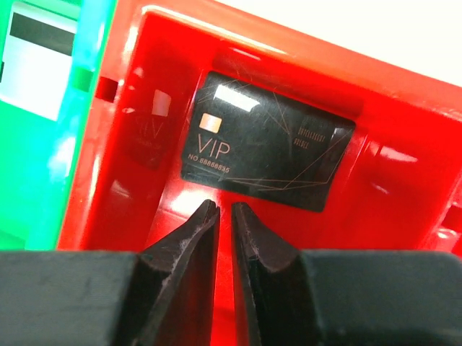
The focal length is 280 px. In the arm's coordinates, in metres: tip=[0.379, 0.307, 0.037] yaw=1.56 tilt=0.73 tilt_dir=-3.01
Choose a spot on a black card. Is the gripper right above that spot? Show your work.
Black card: pixel (258, 143)
Going straight down, the gripper lands at: (228, 198)
Gap right in the image ≈ 0.017 m
Gap up in the image ≈ 0.032 m
Image right, in the arm's axes = (cos(yaw), sin(yaw)) = (cos(1.56), sin(1.56)) = (0.011, 1.000)
Image up, in the arm's axes = (-sin(yaw), cos(yaw)) = (-1.000, 0.011)
Move = gap right × image right + gap up × image up = 0.017 × (0.011, 1.000) + 0.032 × (-1.000, 0.011) = (-0.032, 0.017) m
Goal = tip + move = (0.379, 0.307) + (-0.032, 0.017) = (0.347, 0.324) m
Length of the move = √((-0.032)² + 0.017²) = 0.036 m
Lined up (within 0.02 m)? 0.036 ≥ 0.02, so no
